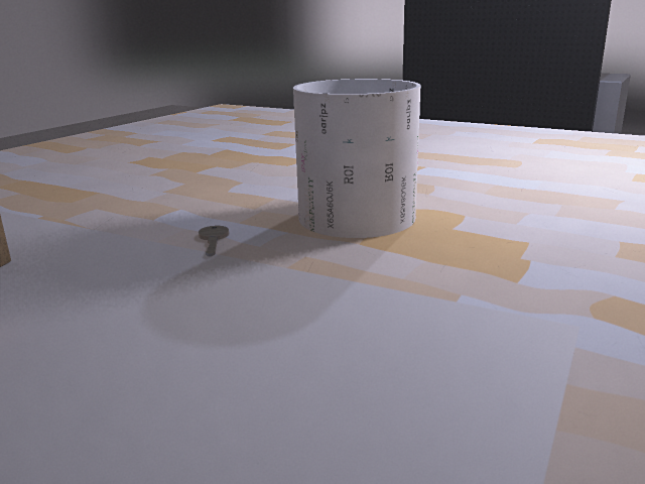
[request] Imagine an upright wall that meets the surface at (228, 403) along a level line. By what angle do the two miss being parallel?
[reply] Around 90 degrees
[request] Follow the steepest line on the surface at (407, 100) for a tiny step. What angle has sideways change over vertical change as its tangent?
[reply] Around 0 degrees
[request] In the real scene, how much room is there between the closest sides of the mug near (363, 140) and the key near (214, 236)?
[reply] Around 0.052 meters
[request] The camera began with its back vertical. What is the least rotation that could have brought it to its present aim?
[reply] Around 22 degrees
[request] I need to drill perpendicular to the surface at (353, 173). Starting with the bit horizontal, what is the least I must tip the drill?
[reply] Around 0 degrees
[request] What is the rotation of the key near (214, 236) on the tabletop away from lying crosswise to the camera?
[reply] Around 74 degrees
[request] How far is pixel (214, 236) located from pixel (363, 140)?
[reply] Around 0.119 meters
